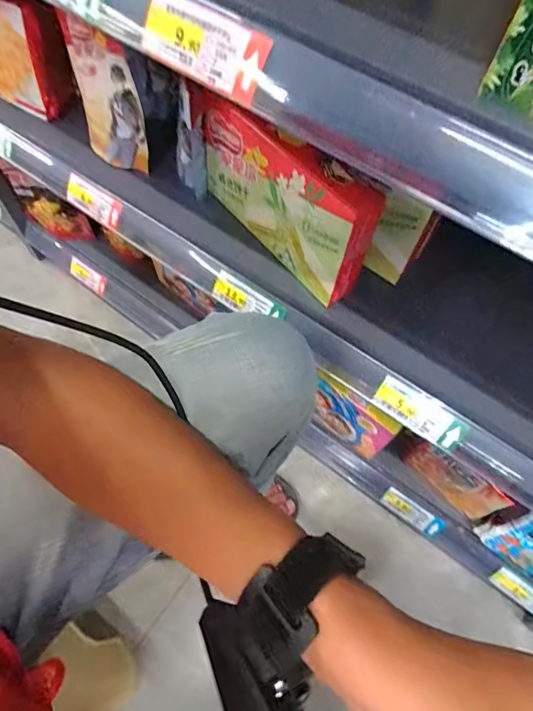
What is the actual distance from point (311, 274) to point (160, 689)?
0.643 metres

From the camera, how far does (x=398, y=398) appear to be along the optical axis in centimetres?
45.7

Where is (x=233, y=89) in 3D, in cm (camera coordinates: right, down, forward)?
(-2.1, -17.5, 28.8)

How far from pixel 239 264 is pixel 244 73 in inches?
10.05

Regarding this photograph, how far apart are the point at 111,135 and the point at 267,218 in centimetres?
23.6

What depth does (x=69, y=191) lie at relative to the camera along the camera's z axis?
57.7 cm

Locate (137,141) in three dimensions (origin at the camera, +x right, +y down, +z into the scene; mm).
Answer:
(-161, -267, 545)

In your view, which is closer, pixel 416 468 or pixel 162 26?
pixel 162 26

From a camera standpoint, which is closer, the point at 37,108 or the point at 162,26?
the point at 162,26

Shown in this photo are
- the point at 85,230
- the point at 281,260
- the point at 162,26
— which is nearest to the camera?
the point at 162,26

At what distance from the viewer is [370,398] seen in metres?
0.470

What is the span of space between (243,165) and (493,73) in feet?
0.933

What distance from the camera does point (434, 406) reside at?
44.2cm

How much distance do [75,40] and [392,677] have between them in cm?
65.7

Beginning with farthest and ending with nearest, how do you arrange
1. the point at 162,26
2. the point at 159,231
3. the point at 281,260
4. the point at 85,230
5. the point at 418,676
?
1. the point at 85,230
2. the point at 159,231
3. the point at 281,260
4. the point at 162,26
5. the point at 418,676

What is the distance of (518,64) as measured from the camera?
0.218 m

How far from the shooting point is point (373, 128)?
10.55 inches

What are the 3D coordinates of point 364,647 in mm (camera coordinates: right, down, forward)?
(40, 120, 179)

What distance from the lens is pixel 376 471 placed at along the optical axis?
69.0 cm

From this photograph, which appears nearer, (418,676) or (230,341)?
(418,676)

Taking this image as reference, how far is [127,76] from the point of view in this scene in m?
0.488

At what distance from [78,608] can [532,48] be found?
1.565 ft

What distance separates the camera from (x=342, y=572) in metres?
0.196
